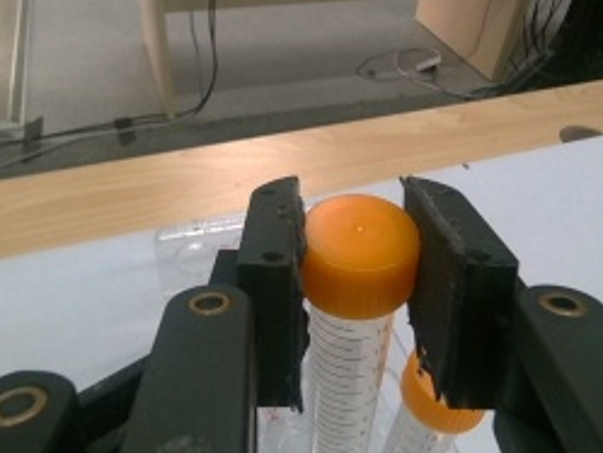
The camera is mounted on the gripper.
[request] quick q: the spot at x=190, y=95 under 80 cm from the cam?
[reply] nope
[request] Report the depth value at the spot at x=517, y=1.
[reply] approx. 161 cm
[request] Distance of the spot at x=32, y=115 from the lens?
[reply] approx. 155 cm
[request] So is the spot at x=352, y=204 further from the camera than 5.7 cm, would you say?
[reply] yep
[request] Work out whether the spot at x=18, y=340 or the spot at x=8, y=112 is the more distant one.
[reply] the spot at x=8, y=112
[request] Please report the distance between the lens and the spot at x=388, y=23.
[reply] approx. 218 cm
